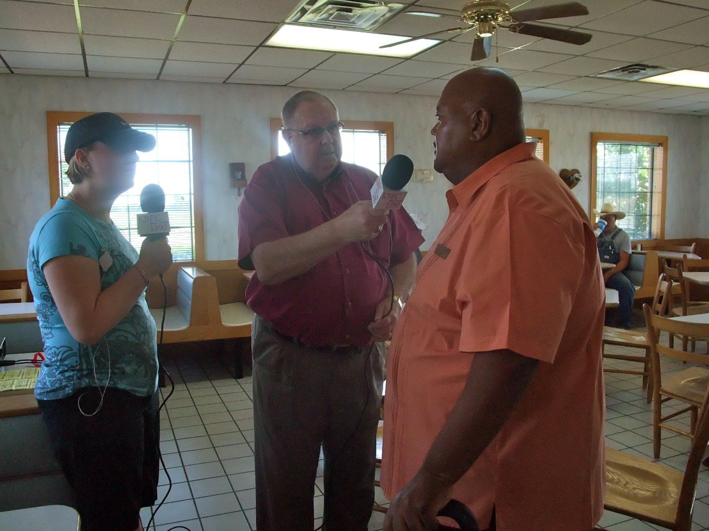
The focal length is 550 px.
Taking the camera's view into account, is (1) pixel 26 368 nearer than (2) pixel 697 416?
Yes

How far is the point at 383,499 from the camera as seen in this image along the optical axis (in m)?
2.64

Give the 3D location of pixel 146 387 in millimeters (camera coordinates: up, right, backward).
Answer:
(-353, -597, -1594)

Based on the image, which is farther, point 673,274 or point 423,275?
point 673,274

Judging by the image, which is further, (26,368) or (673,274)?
(673,274)

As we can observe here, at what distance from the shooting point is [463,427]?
896 millimetres

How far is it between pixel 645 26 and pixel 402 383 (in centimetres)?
418

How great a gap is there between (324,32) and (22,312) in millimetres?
2900

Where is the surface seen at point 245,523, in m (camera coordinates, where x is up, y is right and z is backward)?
(-1.15, -0.48, -2.46)

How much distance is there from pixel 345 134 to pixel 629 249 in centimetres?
358

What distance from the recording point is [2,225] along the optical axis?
5.23m

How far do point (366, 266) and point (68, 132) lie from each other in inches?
36.7

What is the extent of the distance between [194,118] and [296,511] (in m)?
4.88

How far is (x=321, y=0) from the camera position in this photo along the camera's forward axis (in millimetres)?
3527

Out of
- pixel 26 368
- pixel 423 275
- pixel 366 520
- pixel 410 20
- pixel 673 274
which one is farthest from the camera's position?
pixel 673 274

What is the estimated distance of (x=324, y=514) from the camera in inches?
69.8

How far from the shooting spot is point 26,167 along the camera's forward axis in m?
5.24

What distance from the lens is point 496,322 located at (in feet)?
2.86

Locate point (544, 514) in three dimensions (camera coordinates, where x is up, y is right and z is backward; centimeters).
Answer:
(-45, 35, -101)

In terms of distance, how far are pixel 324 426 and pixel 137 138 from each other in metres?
1.00

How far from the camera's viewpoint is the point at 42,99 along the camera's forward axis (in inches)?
205

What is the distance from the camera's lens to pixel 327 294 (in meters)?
1.60

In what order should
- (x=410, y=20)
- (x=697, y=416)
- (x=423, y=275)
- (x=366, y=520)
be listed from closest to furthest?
(x=423, y=275), (x=366, y=520), (x=697, y=416), (x=410, y=20)
